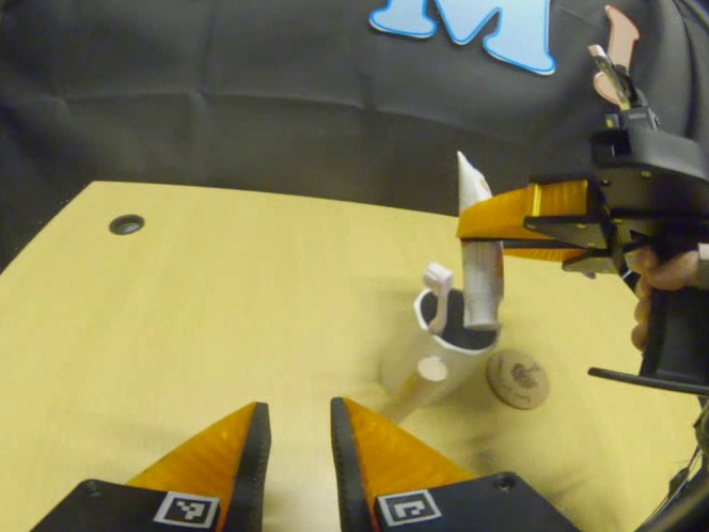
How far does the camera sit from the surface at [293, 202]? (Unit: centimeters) From the viewpoint of this photo, the surface at [293, 202] is 61.6 centimeters away.
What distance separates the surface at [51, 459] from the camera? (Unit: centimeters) From the lens, the surface at [51, 459] is about 15.3 centimeters away.
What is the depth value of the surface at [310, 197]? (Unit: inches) The distance from the camera to the surface at [310, 197] is 26.7 inches.
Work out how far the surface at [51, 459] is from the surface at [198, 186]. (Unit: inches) The actual distance between the surface at [51, 459] and the surface at [198, 186] is close to 24.2 inches.
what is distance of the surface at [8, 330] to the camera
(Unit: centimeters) The surface at [8, 330] sits 22.8 centimeters from the camera.
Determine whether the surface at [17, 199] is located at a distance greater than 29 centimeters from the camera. Yes.
